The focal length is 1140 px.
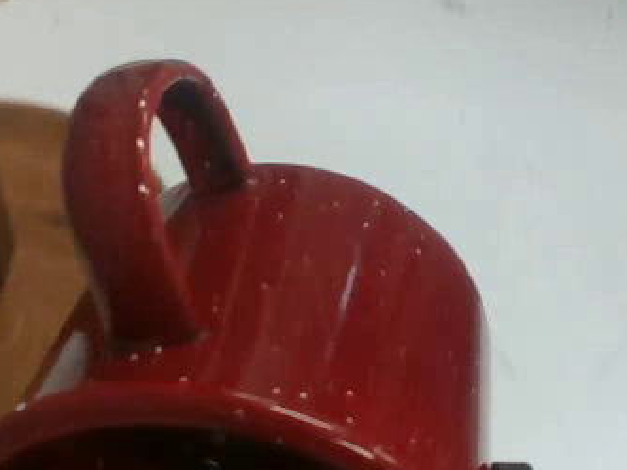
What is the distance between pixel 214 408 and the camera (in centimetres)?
12.7

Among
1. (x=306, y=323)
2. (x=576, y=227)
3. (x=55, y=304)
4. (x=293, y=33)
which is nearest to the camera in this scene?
(x=306, y=323)

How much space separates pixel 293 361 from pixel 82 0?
41.9 cm

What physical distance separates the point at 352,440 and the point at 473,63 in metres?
0.407

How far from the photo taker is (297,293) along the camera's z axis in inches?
6.03

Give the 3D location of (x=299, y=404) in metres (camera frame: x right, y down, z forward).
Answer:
(-0.002, 0.020, 0.130)

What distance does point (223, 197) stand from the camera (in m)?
0.180

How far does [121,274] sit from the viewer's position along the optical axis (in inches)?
5.19

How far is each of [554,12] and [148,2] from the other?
7.33 inches

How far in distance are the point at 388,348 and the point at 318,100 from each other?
355 mm

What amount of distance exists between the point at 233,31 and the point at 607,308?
20.6 centimetres

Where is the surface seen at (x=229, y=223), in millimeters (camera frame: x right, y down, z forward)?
(-13, -2, 170)

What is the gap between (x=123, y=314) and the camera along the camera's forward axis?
134 millimetres

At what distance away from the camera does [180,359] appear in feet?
0.439

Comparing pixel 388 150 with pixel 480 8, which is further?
pixel 480 8

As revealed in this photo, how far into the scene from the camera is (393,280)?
0.555 feet

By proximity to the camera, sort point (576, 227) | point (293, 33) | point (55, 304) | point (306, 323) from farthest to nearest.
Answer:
point (293, 33) > point (576, 227) > point (55, 304) > point (306, 323)

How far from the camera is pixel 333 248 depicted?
0.168m

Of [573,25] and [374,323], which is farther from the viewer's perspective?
[573,25]

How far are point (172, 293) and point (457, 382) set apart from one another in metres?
0.050

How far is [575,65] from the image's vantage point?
521mm

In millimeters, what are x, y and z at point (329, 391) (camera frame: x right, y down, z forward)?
(2, 19, 135)

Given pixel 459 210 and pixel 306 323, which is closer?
pixel 306 323
